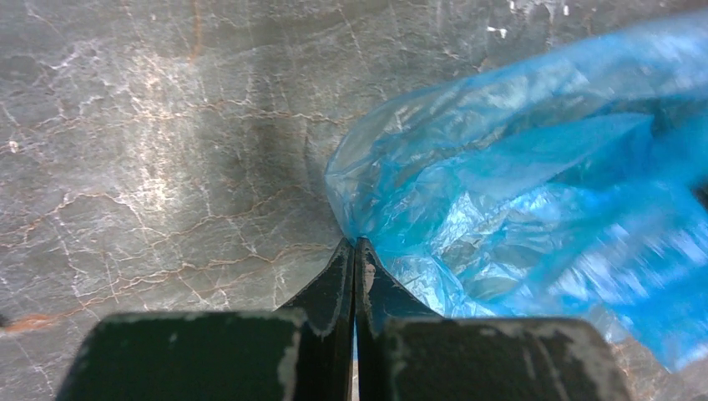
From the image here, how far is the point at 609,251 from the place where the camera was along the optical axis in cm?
18.2

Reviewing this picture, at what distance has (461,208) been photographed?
0.164 meters

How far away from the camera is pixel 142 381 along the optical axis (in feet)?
0.097

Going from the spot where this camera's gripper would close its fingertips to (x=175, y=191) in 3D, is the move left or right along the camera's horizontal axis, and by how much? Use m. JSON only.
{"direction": "left", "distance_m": 0.064}

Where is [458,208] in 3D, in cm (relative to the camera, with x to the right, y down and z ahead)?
(4.5, 0.3, 16.4)

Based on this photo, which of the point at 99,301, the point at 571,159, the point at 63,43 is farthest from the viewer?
the point at 571,159

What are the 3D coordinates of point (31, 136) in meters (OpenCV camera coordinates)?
(-0.101, -0.020, 0.110)

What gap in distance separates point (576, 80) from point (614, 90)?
0.98 inches

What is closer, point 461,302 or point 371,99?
point 371,99

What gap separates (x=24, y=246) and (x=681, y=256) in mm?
280

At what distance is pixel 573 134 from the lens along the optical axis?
0.556 ft

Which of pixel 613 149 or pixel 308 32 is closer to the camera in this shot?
pixel 308 32

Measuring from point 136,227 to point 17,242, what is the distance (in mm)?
35

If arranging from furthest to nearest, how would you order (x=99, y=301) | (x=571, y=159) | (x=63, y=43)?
(x=571, y=159) → (x=99, y=301) → (x=63, y=43)

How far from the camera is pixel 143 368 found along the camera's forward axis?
0.030 metres

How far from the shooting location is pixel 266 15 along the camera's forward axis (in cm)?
11.8

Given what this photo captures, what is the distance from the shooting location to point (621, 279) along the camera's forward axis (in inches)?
7.27

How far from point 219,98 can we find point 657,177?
210 mm

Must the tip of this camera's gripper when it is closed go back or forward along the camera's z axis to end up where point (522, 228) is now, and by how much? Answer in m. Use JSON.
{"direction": "forward", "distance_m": 0.027}

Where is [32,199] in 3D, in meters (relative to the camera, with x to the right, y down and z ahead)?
(-0.106, -0.001, 0.116)

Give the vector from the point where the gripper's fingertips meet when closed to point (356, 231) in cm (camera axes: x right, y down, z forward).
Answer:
(0.1, -0.6, 0.6)

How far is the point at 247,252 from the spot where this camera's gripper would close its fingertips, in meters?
0.043

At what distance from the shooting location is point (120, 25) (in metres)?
0.107

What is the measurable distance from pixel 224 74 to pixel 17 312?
0.364 ft

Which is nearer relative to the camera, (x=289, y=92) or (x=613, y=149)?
(x=289, y=92)

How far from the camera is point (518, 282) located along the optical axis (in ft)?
0.606
